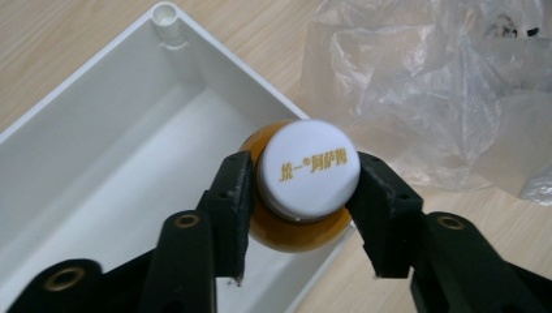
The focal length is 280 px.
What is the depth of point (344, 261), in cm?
24.0
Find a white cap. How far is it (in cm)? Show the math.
Pixel: (309, 166)
Edge pixels: (285, 125), (329, 213)
Apparent size = √((329 - 285)² + (213 - 125)²) = 98 px
True size ≈ 3.0 cm
Distance from the camera = focal length × true size / apparent size = 280 × 3.0 / 98 = 8.6 cm
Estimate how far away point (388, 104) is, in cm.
20.1
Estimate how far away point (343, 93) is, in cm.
19.4
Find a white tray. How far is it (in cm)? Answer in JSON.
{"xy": [116, 149], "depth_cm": 24.7}
